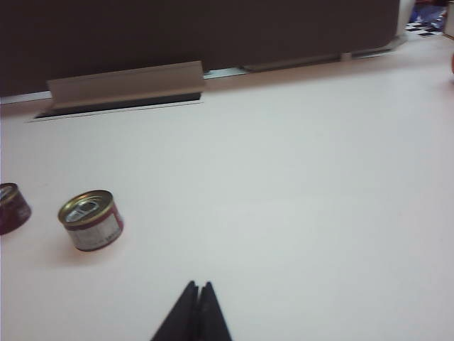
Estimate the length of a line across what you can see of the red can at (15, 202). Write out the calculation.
Actual size ≈ 5.2 cm
Endpoints: (15, 184), (15, 229)
Size in pixels = 229 − 184 = 45 px
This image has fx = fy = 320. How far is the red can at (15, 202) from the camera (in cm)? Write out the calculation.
Distance = focal length × actual size ÷ size in pixels = 320 × 5.2 ÷ 45 = 37.0 cm
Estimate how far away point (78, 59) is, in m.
0.746
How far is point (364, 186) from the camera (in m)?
0.348
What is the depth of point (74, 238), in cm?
31.8
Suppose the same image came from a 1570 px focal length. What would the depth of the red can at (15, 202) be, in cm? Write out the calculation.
Distance = focal length × actual size ÷ size in pixels = 1570 × 5.2 ÷ 45 = 181.4 cm
